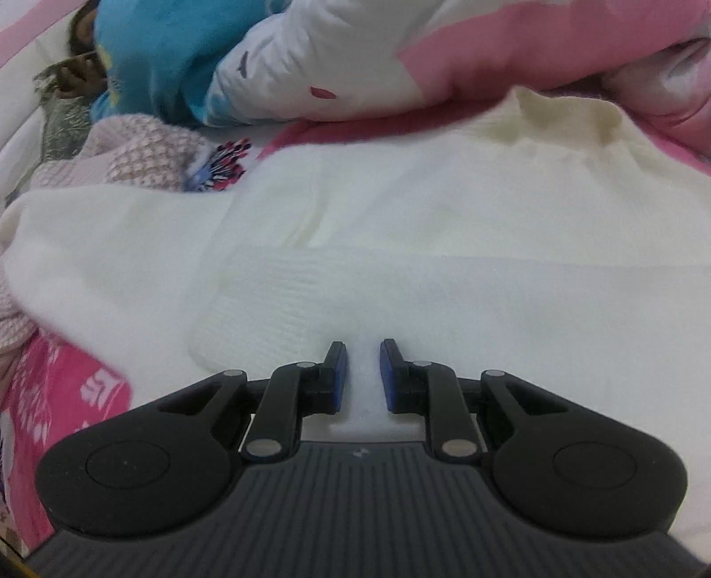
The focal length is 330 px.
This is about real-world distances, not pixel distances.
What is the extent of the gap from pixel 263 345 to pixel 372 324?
46 millimetres

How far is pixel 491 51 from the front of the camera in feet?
0.487

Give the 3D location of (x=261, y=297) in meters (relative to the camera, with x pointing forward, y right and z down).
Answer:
(0.143, -0.045, 0.008)

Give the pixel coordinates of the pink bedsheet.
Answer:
[67, 391]

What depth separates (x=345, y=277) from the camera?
0.137 metres

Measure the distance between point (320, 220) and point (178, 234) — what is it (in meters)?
0.094

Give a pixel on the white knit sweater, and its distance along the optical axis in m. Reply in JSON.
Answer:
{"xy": [400, 266], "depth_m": 0.134}

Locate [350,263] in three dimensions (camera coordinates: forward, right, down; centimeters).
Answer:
(14.0, -0.5, -0.6)

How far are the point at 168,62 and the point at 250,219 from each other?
0.218 metres

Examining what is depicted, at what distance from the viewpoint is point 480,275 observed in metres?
0.126

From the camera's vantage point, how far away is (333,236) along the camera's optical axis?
153 millimetres

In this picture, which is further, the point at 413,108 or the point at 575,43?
the point at 413,108

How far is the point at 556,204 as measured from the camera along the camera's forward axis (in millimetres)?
136

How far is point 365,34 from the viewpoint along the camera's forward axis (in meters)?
0.137

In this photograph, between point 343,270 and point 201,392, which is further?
point 343,270

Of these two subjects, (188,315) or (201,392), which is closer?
(201,392)

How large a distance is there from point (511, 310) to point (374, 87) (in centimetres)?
15.0

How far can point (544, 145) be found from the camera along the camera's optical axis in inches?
6.33

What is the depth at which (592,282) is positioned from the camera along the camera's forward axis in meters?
0.112
